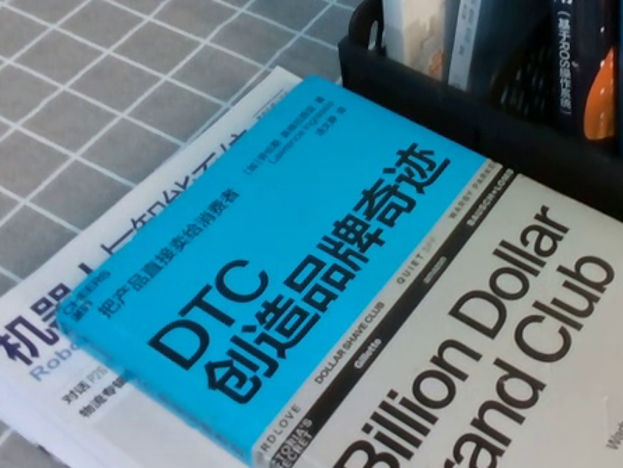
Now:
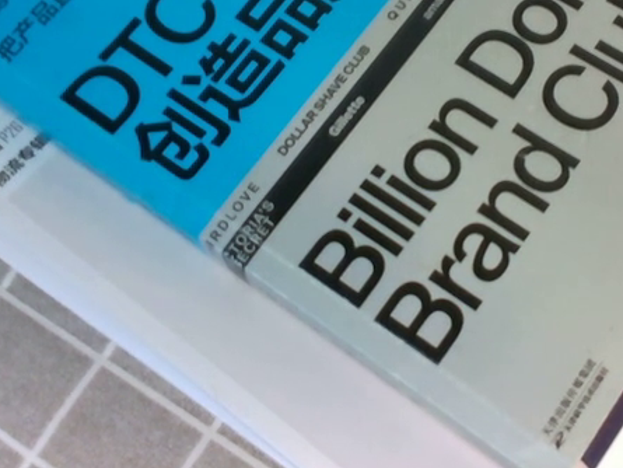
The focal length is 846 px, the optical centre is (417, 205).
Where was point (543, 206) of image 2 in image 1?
[521, 419]
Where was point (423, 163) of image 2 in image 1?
[427, 387]
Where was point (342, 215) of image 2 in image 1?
[365, 428]
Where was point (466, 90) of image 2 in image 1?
[457, 333]
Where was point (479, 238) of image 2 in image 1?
[472, 445]
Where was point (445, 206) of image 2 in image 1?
[445, 420]
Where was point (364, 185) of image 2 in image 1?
[382, 405]
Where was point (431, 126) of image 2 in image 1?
[432, 360]
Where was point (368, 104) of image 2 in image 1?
[384, 344]
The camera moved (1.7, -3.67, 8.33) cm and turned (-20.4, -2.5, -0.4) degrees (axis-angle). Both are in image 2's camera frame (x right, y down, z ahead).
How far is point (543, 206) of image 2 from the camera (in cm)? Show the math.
In image 1: (521, 419)
Lens distortion: small
Without the rotation = (521, 419) rotated by (20.4, 2.5, 0.4) degrees = (556, 114)
Shift in y = 114 - 206 = -92 px
Pixels from centre = 114 - 205 = -91 px
Depth = (focal length * move down - pixels from centre * move ahead) / shift = (846 * (-3.67) - (-91) * 8.33) / (-92) = (-3104.82 - (-758.03)) / (-92) = -2346.79 / (-92) = 25.5 cm
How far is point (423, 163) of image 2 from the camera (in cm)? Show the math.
In image 1: (427, 387)
Lens distortion: small
Without the rotation = (427, 387) rotated by (20.4, 2.5, 0.4) degrees = (464, 82)
Shift in y = 82 - 163 = -81 px
Pixels from centre = 82 - 205 = -123 px
Depth = (focal length * move down - pixels from centre * move ahead) / shift = (846 * (-3.67) - (-123) * 8.33) / (-81) = (-3104.82 - (-1024.59)) / (-81) = -2080.23 / (-81) = 25.7 cm
